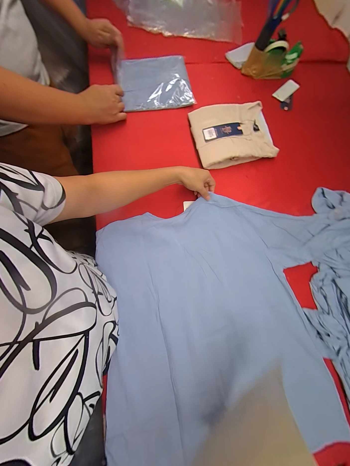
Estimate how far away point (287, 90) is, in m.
0.57
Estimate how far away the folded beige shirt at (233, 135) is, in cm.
49.5
